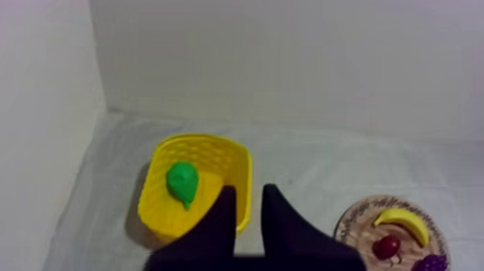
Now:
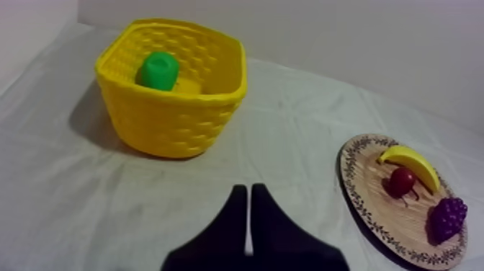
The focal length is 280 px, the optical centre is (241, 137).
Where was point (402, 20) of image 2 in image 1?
[408, 71]
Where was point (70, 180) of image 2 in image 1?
out of view
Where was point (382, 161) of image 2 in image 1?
[376, 225]
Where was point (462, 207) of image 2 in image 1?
[440, 266]
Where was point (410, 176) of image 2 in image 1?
[394, 244]
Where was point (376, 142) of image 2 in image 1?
[375, 204]
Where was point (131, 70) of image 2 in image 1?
[163, 182]
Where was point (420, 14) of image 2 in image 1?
[427, 61]
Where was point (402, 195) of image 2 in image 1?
[389, 257]
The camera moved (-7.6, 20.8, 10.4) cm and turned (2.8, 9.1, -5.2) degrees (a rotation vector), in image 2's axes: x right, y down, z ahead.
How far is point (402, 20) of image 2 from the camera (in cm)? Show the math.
Match in image 1: (408, 71)
Lens distortion: too large to triangulate
Depth ≈ 61.8 cm
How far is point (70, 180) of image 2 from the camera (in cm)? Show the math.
Match in image 1: out of view, so can't triangulate
Depth ≈ 28.9 cm
